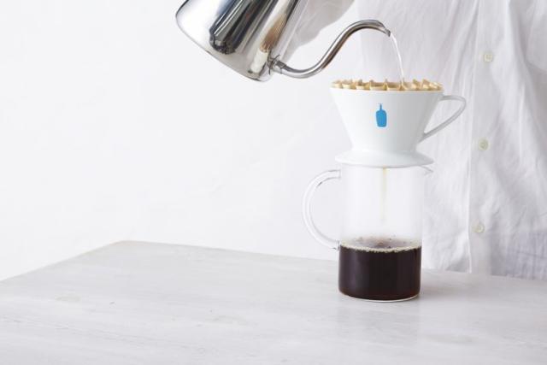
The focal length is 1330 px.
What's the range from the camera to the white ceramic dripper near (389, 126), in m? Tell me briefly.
1.33 meters.

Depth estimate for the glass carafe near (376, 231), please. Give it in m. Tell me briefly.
About 1.37 meters.

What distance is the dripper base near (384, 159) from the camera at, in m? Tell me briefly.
Roughly 1.34 meters.

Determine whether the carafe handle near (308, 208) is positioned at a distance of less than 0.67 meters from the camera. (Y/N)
N

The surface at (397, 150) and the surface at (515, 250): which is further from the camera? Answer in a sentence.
The surface at (515, 250) sits farther back.

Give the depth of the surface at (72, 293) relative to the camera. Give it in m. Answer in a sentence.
It's about 1.38 meters away.

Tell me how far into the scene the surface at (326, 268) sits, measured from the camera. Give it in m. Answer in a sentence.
That's 1.50 meters.

